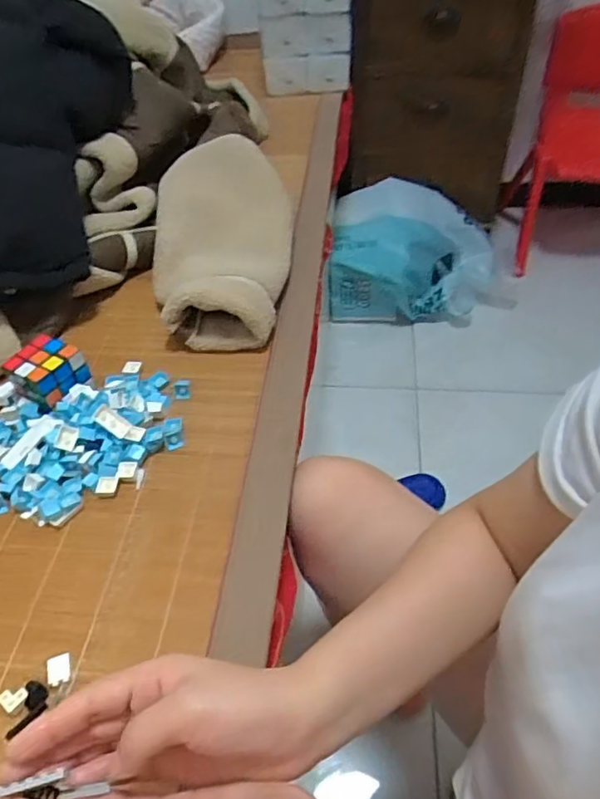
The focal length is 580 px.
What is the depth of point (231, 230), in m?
0.731
